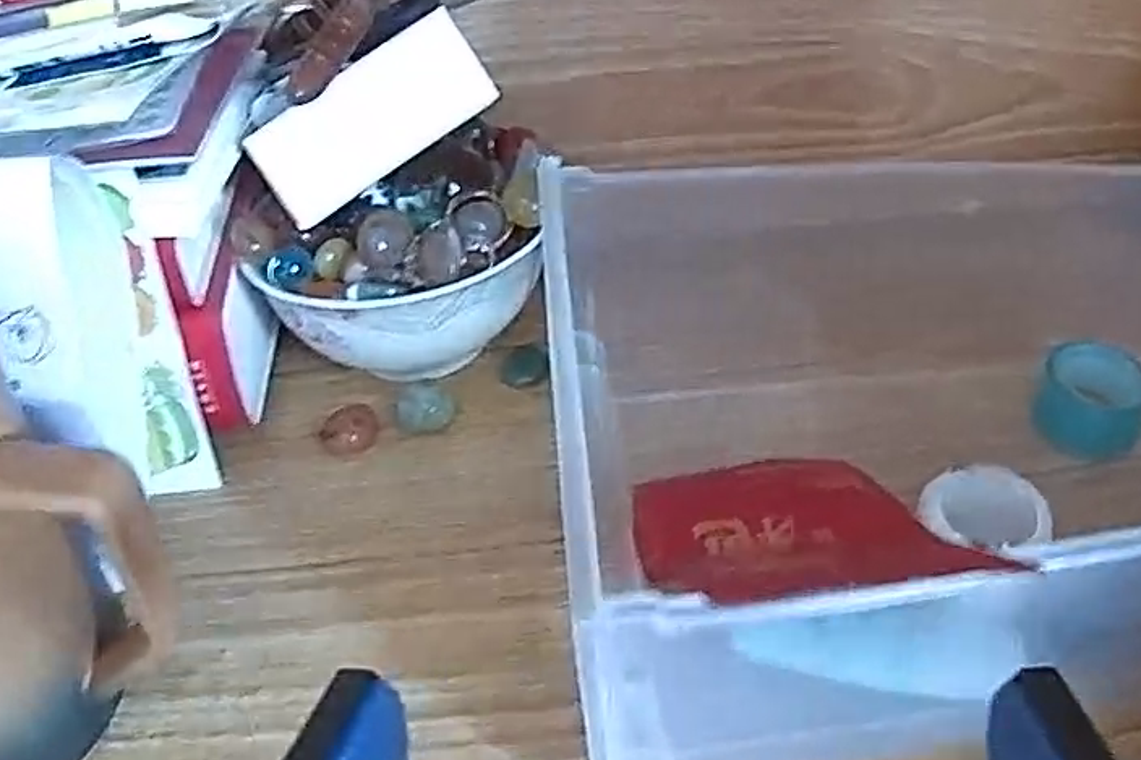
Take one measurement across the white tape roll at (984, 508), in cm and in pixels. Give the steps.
Real size ≈ 3.5 cm
Edge pixels: (921, 489), (1051, 523)
Apparent size = √((1051 - 921)² + (523 - 489)²) = 134 px
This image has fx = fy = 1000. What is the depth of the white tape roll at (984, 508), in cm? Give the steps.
Distance = focal length · real size / apparent size = 1000 · 3.5 / 134 = 26.1 cm
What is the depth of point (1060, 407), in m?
0.302
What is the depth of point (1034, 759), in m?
0.096
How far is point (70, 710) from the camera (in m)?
0.198
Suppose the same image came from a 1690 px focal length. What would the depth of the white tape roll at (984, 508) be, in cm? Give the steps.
Distance = focal length · real size / apparent size = 1690 · 3.5 / 134 = 44.1 cm
